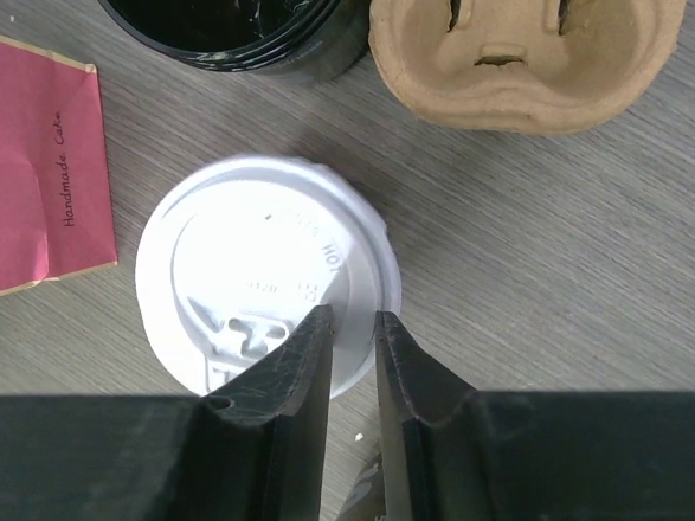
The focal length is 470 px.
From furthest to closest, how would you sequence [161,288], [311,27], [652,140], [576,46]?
[652,140] > [576,46] > [161,288] > [311,27]

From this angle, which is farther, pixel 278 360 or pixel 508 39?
pixel 508 39

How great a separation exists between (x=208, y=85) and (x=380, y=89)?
0.301 ft

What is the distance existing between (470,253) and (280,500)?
0.19m

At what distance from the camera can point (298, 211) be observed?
146 millimetres

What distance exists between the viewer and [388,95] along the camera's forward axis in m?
0.23

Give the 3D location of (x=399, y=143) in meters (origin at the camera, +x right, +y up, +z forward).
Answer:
(0.026, 0.058, 0.233)

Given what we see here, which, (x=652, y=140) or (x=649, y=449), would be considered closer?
(x=649, y=449)

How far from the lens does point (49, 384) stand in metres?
0.30

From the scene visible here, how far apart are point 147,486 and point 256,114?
0.24m

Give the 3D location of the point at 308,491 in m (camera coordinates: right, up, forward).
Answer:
(-0.007, -0.042, 0.083)

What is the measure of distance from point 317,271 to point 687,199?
181 mm

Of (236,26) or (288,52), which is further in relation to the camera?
(236,26)

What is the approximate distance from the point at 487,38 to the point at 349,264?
12.4 centimetres

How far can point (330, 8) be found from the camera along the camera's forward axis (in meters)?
0.14

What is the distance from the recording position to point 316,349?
106 mm

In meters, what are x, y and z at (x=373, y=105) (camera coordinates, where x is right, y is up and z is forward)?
(0.013, 0.077, 0.232)

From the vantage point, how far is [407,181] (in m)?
0.23

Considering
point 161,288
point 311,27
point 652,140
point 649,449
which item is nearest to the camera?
point 649,449

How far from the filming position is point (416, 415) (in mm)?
68

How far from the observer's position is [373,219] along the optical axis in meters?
0.15

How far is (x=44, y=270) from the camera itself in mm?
222

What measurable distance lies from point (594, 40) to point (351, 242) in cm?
12.6
